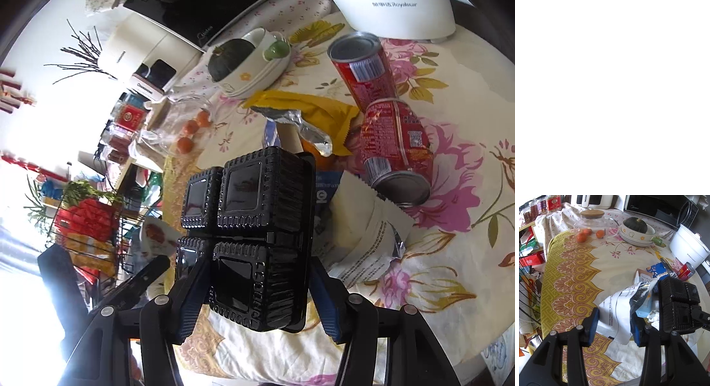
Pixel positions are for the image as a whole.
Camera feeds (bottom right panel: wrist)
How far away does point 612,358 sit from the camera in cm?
15.1

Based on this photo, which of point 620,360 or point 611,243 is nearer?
point 620,360

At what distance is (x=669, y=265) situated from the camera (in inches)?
9.07

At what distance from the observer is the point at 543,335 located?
0.138 metres

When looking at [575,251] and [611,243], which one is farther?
[611,243]

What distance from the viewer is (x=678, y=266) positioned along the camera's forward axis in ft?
1.135

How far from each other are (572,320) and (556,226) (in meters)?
0.465

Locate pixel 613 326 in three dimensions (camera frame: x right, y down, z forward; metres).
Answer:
(-0.001, 0.040, 0.095)

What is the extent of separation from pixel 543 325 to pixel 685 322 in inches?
11.52

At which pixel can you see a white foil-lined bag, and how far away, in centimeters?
(617, 306), 9.3 centimeters

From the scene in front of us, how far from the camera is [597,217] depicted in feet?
0.696

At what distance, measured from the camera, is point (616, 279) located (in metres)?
0.243

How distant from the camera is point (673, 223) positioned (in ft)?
1.073

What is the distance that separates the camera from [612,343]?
0.168 meters

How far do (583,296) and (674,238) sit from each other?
51.5 cm

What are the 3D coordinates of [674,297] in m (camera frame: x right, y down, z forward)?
(0.108, 0.014, 0.134)

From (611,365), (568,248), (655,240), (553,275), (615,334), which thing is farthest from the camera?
(655,240)

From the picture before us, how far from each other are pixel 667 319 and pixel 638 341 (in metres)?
0.092
